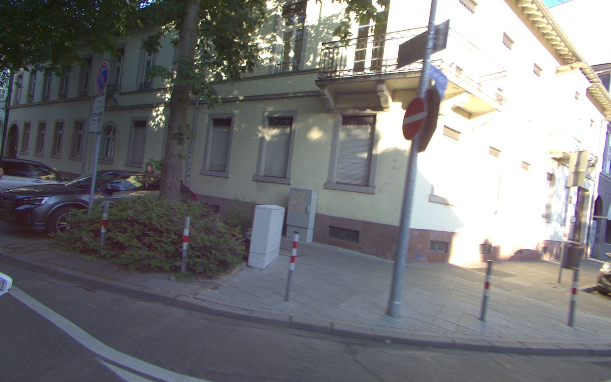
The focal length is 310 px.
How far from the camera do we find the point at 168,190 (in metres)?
5.89

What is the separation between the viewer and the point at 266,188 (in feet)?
33.7

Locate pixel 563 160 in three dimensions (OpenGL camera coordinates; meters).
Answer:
(11.26, 1.63, -13.76)

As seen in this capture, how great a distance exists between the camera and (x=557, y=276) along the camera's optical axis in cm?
978

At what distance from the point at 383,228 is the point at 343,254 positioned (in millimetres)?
1213

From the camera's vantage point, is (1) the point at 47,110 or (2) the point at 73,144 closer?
(2) the point at 73,144

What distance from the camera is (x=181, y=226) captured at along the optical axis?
17.7 ft

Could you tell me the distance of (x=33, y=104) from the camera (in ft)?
69.2

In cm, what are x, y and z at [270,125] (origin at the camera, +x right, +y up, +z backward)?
(-122, 236, -1042)

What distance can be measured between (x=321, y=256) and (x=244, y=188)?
441 cm

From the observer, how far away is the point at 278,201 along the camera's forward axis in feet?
32.8

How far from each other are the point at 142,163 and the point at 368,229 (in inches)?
431

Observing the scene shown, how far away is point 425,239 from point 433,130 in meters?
4.80

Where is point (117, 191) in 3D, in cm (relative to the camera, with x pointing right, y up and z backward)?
(-425, 18, -705)

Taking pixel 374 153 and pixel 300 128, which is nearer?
pixel 374 153

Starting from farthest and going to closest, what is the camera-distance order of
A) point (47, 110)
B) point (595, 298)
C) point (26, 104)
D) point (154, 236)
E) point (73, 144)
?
point (26, 104), point (47, 110), point (73, 144), point (595, 298), point (154, 236)

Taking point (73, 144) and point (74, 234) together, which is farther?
point (73, 144)

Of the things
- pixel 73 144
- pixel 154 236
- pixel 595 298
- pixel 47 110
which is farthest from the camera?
pixel 47 110

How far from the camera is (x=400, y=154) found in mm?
8039

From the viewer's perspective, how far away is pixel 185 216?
552 centimetres

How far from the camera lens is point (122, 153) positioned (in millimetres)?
14950

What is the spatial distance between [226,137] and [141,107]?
5536 millimetres

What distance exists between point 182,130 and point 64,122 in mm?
17684
